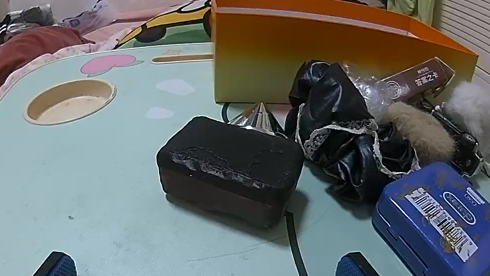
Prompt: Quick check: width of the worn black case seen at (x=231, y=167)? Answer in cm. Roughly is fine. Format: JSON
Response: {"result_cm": 6}

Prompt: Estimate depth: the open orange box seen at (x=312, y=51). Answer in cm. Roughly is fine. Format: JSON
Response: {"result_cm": 18}

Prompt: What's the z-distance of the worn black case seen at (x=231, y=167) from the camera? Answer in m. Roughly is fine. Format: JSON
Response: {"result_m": 0.13}

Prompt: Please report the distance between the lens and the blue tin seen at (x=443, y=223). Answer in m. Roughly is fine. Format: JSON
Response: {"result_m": 0.10}

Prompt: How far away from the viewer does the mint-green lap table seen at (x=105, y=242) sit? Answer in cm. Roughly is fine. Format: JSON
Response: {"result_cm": 12}

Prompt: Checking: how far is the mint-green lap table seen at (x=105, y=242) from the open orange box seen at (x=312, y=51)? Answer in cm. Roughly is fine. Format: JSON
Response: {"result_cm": 16}

